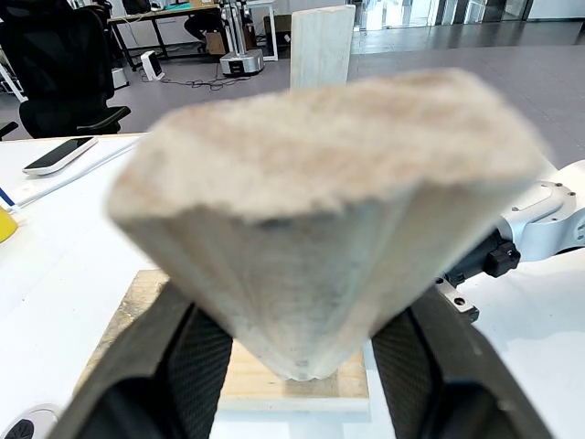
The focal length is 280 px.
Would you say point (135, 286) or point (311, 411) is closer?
point (311, 411)

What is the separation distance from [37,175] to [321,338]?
0.73m

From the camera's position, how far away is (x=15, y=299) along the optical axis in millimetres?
329

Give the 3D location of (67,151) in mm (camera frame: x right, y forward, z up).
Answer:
(-497, 595, 189)

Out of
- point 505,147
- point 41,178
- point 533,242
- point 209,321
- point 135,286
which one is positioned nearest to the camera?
point 505,147

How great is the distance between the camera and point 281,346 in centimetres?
7.8

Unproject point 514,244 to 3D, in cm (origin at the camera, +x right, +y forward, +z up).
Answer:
(16.3, 20.9, -0.4)

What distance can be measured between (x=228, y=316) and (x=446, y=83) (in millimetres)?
67

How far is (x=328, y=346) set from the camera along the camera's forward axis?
0.255ft

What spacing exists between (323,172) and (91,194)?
0.57m

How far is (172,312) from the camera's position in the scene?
62 mm

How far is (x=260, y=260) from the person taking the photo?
5.1cm

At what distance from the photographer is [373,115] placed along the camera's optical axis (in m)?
0.05

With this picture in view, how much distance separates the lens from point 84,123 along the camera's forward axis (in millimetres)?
1170

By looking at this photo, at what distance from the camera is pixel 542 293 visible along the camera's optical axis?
10.94 inches

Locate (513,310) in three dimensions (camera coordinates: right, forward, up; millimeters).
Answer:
(208, 268, -69)

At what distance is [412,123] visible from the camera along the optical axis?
48 millimetres

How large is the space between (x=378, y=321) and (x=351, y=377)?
0.553ft

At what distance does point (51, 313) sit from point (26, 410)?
4.24 inches

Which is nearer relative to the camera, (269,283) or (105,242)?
(269,283)

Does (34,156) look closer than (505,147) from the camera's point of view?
No

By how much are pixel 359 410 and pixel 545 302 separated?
21.5 cm

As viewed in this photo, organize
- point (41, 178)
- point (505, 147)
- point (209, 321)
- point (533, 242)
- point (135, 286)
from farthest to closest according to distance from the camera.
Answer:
point (41, 178)
point (135, 286)
point (533, 242)
point (209, 321)
point (505, 147)
